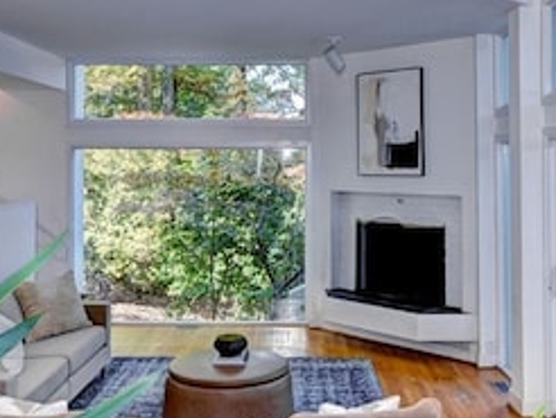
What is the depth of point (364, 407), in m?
2.728
